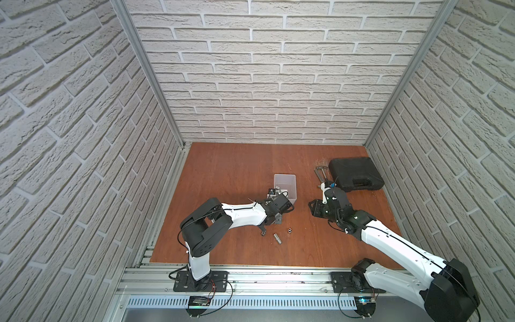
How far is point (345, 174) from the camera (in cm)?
102.1
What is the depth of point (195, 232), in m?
0.48
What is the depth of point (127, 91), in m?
0.77
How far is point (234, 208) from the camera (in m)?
0.56
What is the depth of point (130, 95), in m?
0.79
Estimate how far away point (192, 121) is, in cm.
114.0
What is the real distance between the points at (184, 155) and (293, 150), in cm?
67.4
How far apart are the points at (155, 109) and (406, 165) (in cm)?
125.7
